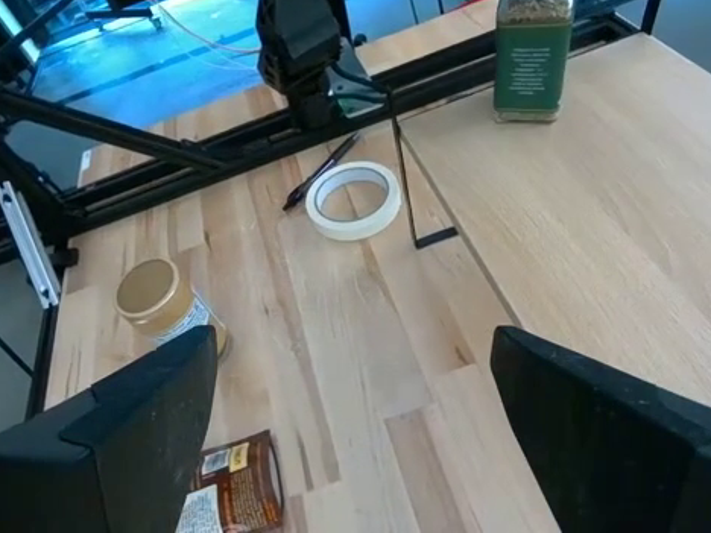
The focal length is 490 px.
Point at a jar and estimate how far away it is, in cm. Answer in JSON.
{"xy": [534, 34], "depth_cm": 28.9}
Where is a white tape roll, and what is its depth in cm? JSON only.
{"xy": [360, 170], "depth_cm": 55.5}
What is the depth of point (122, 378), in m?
0.076
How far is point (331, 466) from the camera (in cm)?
38.1
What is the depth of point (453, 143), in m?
0.348
